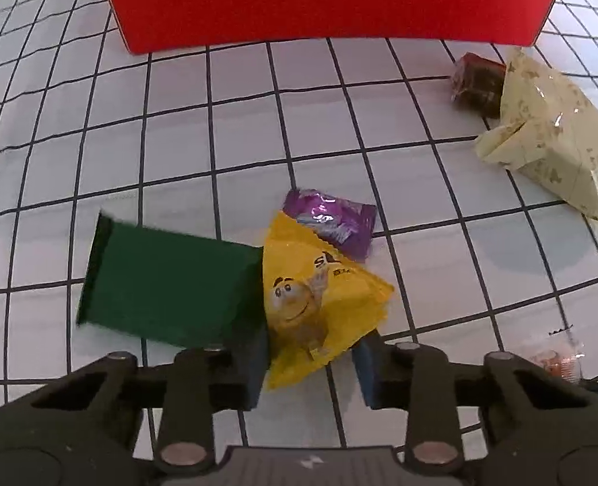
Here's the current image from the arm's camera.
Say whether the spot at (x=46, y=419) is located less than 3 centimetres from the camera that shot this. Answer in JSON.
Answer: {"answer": false}
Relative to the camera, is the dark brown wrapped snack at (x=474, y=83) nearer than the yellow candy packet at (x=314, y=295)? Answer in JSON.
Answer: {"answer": false}
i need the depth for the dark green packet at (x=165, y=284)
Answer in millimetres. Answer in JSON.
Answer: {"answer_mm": 176}
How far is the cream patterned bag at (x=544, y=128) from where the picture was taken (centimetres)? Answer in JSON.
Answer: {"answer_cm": 17.2}
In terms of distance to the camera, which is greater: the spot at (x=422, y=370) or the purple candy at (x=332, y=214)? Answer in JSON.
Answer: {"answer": "purple candy at (x=332, y=214)"}
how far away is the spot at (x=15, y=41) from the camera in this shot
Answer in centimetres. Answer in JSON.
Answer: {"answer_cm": 26.5}
